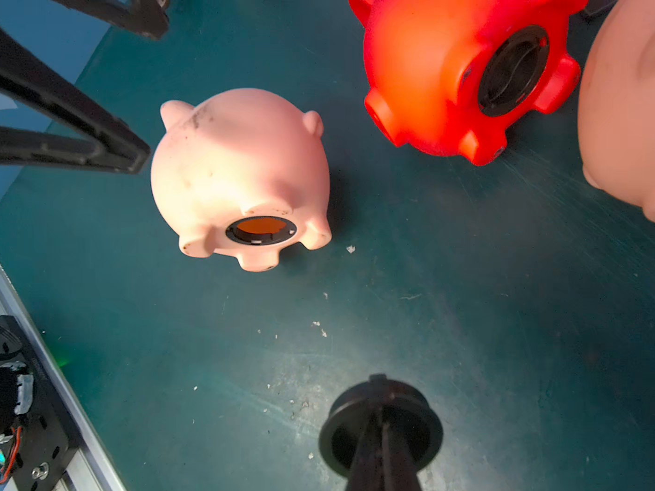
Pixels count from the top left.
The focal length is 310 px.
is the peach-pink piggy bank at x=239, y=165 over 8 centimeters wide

Yes.

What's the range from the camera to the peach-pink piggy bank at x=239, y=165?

0.183 meters.

